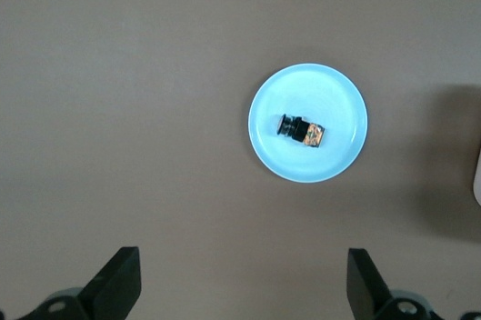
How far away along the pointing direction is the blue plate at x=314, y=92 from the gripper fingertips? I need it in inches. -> about 15.8 inches
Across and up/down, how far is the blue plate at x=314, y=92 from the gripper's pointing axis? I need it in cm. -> 8.6 centimeters to the right, 9.4 centimeters up
